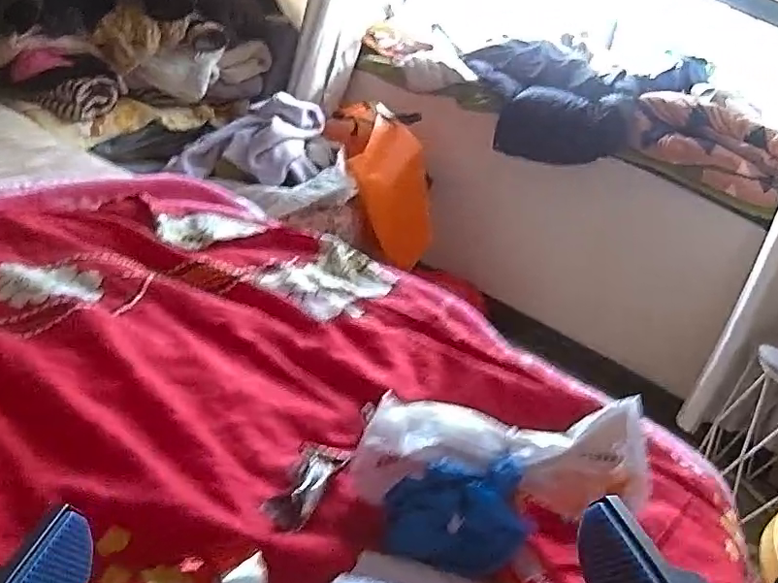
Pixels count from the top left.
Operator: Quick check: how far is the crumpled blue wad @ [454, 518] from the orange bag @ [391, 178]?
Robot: 1.40m
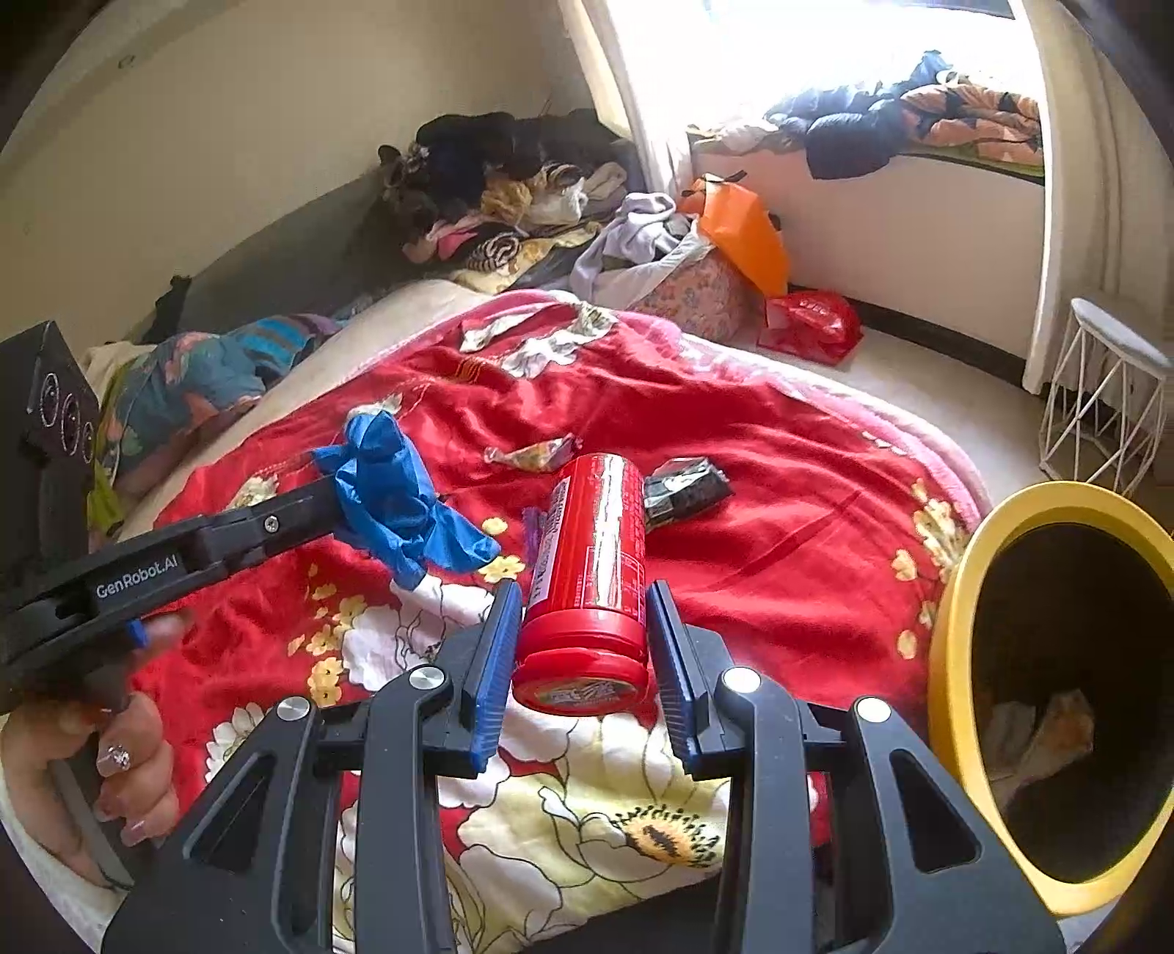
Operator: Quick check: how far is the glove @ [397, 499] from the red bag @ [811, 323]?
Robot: 1.43m
